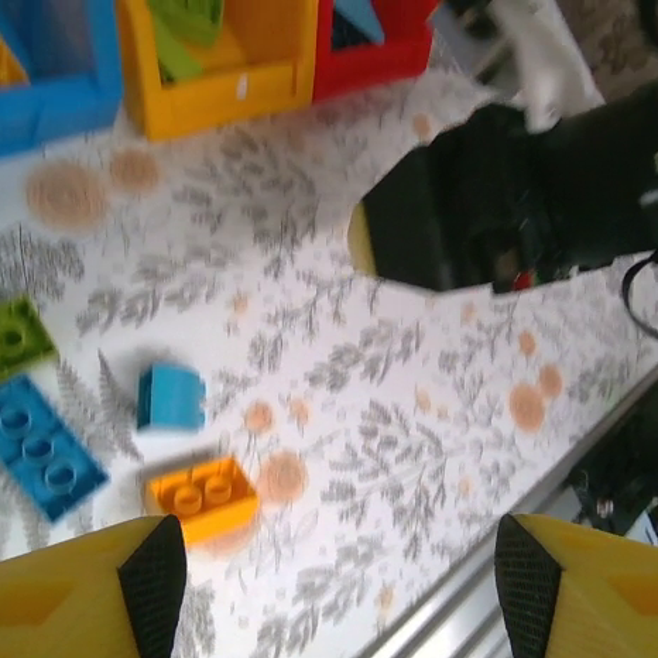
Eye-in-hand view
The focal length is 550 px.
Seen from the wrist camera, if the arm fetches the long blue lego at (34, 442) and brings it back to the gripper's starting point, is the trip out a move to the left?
yes
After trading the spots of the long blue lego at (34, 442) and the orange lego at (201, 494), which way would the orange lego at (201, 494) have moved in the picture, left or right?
left
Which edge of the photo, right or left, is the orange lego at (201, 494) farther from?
right
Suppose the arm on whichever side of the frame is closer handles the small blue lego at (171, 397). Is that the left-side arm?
yes
